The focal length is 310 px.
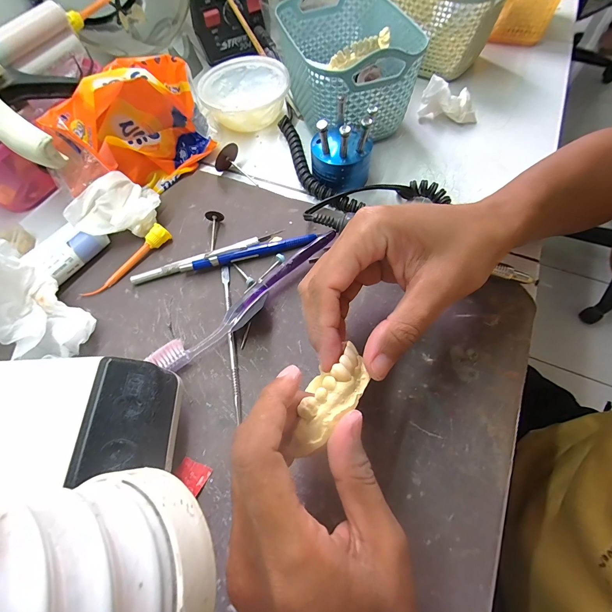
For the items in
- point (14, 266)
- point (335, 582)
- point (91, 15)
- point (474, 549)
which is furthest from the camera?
point (91, 15)

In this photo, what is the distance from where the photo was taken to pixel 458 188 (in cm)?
30.9

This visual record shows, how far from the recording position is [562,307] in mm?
1208

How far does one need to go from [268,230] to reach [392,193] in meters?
0.126

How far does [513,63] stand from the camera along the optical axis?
41.0 centimetres

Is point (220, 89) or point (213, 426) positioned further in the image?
point (220, 89)

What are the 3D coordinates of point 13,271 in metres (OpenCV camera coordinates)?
(-0.211, -0.025, 0.221)

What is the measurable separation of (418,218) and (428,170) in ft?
0.663

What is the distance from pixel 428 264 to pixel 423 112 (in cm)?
29.5

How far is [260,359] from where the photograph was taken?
0.232 m

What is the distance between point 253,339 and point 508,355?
190mm

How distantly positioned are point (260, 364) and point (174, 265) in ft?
0.387

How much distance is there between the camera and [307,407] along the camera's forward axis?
0.146 metres

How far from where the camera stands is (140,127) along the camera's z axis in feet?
1.000

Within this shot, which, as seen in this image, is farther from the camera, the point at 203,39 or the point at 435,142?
the point at 203,39

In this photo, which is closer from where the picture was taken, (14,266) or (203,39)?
(14,266)

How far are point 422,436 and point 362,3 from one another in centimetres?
45.3

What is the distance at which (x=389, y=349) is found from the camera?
15.4cm

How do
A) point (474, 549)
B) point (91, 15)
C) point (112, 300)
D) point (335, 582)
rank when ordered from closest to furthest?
1. point (335, 582)
2. point (474, 549)
3. point (112, 300)
4. point (91, 15)

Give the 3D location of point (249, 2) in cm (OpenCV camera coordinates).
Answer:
(-7.3, -39.0, 39.3)

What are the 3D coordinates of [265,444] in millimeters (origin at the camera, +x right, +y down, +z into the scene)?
(-15, 51, 113)

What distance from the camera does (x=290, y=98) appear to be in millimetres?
371

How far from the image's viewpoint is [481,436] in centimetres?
20.0
